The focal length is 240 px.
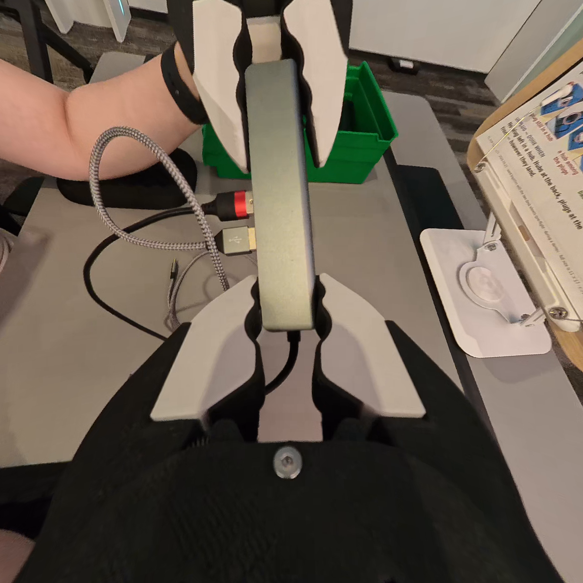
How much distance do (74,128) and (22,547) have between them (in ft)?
1.31

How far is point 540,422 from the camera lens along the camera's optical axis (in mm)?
324

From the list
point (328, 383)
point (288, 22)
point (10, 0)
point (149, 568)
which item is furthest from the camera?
point (10, 0)

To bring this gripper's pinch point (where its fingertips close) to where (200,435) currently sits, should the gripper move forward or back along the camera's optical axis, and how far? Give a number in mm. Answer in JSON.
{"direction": "back", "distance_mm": 82}

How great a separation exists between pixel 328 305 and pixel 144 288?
296 mm

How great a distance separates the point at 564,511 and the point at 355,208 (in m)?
0.48

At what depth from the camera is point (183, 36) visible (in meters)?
0.13

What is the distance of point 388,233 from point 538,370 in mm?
297

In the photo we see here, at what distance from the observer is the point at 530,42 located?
7.071 feet

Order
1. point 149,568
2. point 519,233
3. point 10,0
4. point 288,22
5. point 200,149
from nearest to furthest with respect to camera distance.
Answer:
point 149,568 < point 288,22 < point 519,233 < point 200,149 < point 10,0

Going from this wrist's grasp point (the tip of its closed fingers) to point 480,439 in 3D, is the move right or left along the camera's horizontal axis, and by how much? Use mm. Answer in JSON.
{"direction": "right", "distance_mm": 46}

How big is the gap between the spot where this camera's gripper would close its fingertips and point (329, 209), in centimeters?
31.8

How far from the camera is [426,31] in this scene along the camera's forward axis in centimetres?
219.7

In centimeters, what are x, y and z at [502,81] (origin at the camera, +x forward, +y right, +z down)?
(239.2, 206.6, -205.1)

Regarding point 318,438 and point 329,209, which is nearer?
point 318,438

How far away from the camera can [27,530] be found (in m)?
0.20

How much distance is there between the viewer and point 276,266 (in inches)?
4.56

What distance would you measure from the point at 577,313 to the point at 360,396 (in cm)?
28.8

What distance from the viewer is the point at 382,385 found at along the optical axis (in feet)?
0.23

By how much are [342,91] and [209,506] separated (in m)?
0.17

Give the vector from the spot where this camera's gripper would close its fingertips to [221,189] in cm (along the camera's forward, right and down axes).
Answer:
(26.0, -11.5, -16.2)

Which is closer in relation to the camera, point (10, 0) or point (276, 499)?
point (276, 499)

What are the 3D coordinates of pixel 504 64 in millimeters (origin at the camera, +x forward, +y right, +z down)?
(2369, 2060, -2196)

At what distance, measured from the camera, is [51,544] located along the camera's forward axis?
0.04 meters

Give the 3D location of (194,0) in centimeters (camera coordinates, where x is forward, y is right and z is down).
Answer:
(12.9, -5.1, -15.3)

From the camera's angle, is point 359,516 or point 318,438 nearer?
point 359,516

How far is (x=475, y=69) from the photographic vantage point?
98.33 inches
